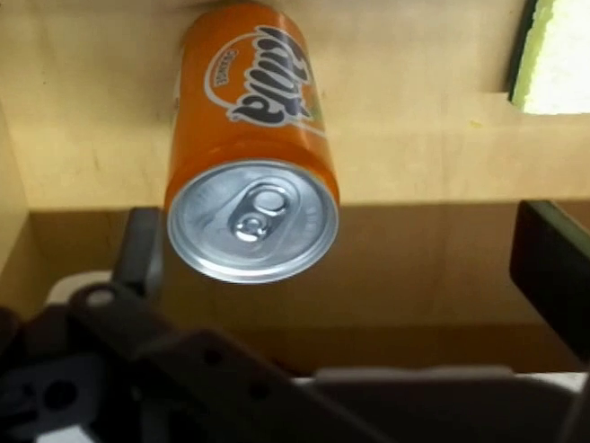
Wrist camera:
The orange can has a width of 5.1 cm.
In camera coordinates, the orange can has a depth of 20.1 cm.
